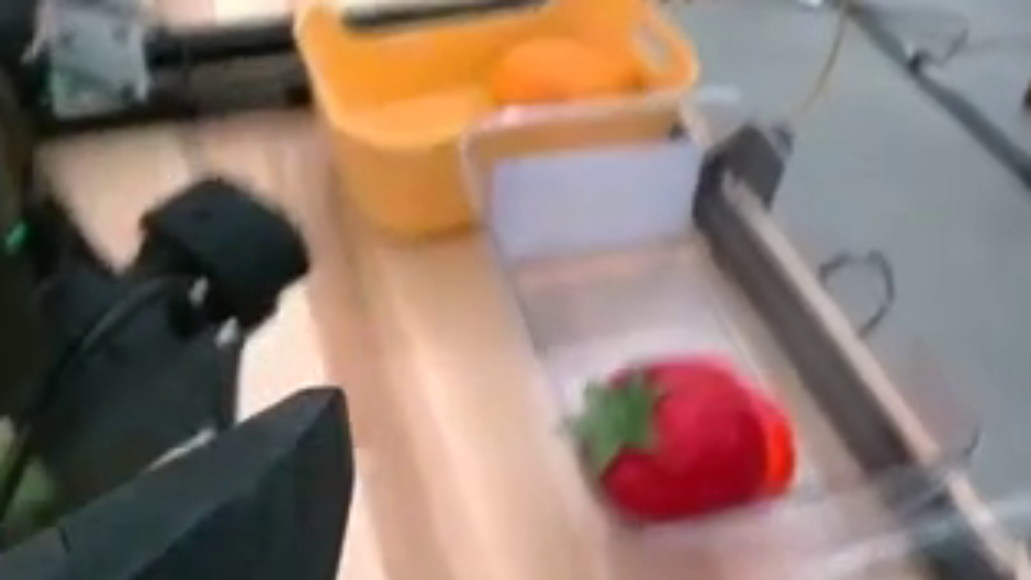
object width the red fruit located at column 670, row 430 - 0.063 m
the red fruit located at column 670, row 430 distance from lens - 0.368 m
